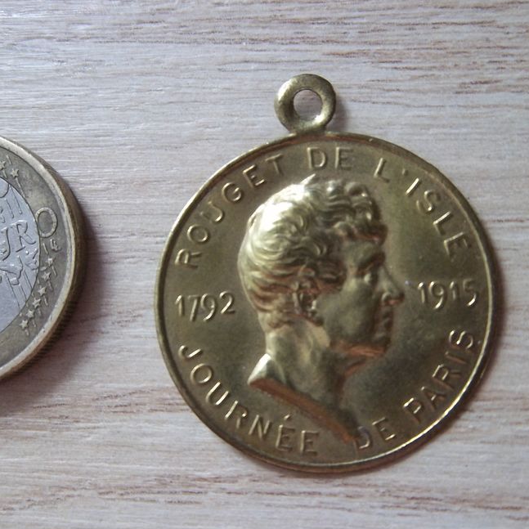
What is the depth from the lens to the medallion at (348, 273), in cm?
5.5
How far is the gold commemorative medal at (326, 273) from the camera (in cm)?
5.5
